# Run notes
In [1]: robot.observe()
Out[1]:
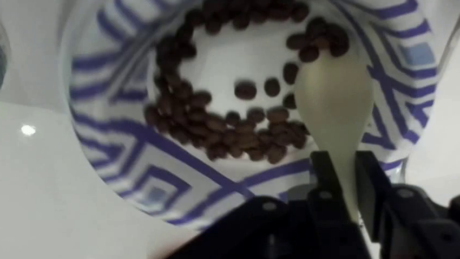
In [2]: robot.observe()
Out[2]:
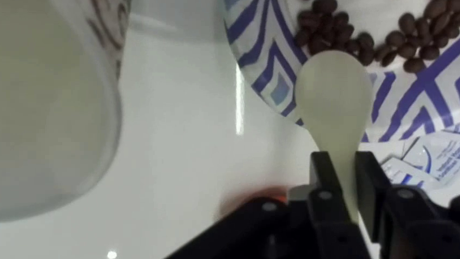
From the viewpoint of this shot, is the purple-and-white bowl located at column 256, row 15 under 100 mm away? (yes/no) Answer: no
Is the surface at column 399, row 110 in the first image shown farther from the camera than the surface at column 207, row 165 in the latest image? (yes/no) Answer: no
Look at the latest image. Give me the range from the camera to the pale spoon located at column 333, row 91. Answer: 177 mm
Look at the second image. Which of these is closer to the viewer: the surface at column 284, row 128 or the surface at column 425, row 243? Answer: the surface at column 425, row 243
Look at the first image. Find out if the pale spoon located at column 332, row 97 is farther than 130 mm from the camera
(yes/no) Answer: yes
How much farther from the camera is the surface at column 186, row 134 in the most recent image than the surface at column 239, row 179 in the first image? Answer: 36 mm
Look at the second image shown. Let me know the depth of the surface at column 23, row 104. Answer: 142 mm
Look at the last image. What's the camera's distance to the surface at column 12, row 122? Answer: 136 mm
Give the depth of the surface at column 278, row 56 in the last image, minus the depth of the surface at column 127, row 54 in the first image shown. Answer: 41 mm
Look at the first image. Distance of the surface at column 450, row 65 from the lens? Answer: 200 mm
